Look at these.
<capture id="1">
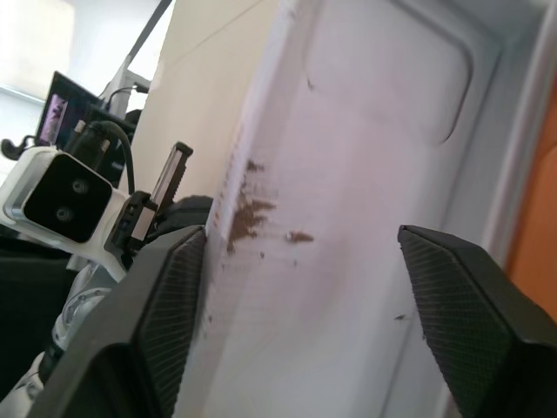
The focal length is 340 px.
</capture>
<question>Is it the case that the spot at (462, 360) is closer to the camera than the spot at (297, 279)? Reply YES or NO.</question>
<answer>YES</answer>
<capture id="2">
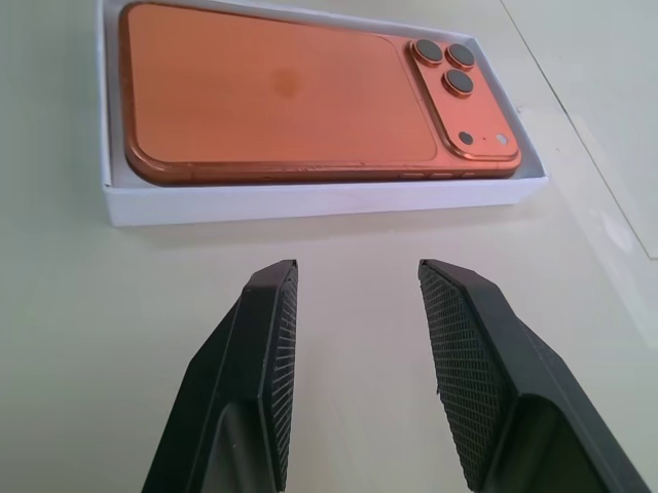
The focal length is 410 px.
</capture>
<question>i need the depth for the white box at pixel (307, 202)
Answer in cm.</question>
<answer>about 16 centimeters</answer>
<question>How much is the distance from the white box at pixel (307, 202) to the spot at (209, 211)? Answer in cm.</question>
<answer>about 4 centimeters</answer>
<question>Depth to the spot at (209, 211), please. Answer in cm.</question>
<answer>about 15 centimeters</answer>
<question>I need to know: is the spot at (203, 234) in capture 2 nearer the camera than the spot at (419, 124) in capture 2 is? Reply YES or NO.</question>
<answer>YES</answer>
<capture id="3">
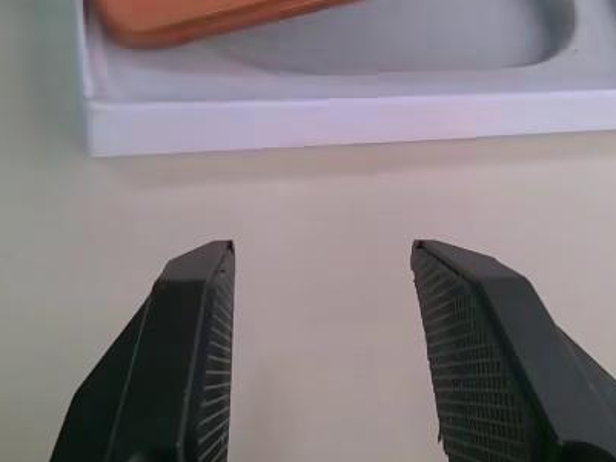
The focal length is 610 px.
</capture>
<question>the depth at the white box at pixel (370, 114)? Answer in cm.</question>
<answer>about 17 centimeters</answer>
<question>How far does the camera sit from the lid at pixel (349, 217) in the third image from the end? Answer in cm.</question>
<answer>about 12 centimeters</answer>
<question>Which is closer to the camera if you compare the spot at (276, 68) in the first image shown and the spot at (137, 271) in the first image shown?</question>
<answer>the spot at (137, 271) in the first image shown</answer>
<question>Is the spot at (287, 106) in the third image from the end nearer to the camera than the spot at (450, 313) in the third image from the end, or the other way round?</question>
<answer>the spot at (450, 313) in the third image from the end</answer>
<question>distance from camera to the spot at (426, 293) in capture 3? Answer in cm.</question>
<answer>about 10 centimeters</answer>
